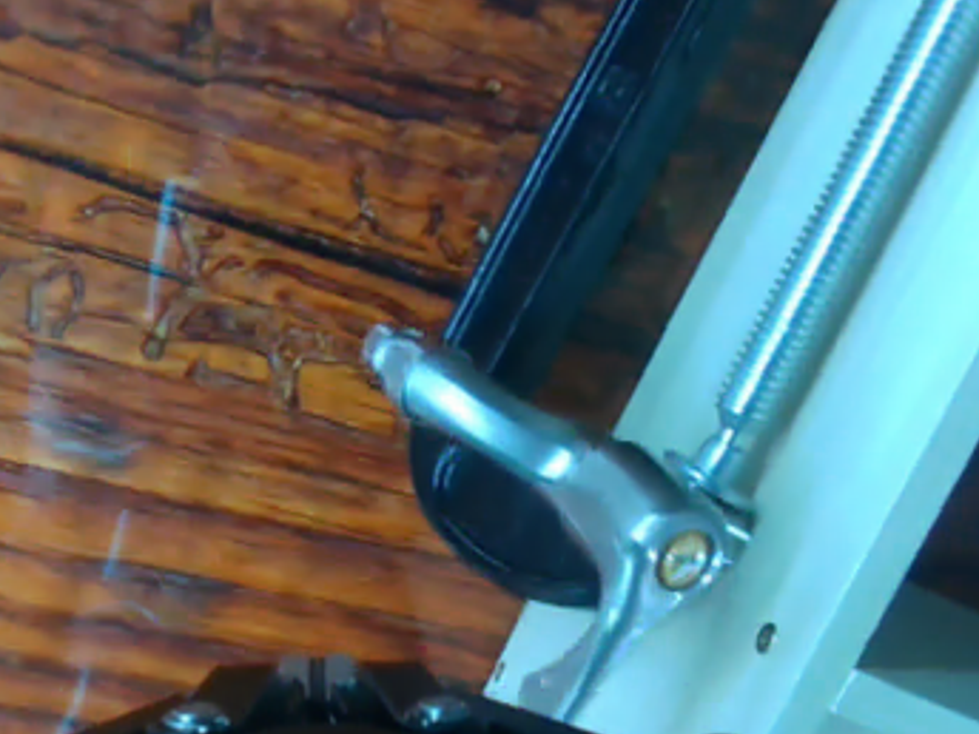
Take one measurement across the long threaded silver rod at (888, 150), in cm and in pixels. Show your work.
Physical size ≈ 1.8 cm
Edges: (855, 133), (921, 167)
Size in the image = √((921 − 855)² + (167 − 133)²) = 74 px
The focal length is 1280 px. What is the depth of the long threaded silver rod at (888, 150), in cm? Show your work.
Depth = focal length × physical size / size in the image = 1280 × 1.8 / 74 = 31.1 cm
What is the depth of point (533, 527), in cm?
44.0
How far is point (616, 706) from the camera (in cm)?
37.5
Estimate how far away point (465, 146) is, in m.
0.44
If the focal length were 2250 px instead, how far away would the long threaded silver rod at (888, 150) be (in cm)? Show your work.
Depth = focal length × physical size / size in the image = 2250 × 1.8 / 74 = 54.7 cm
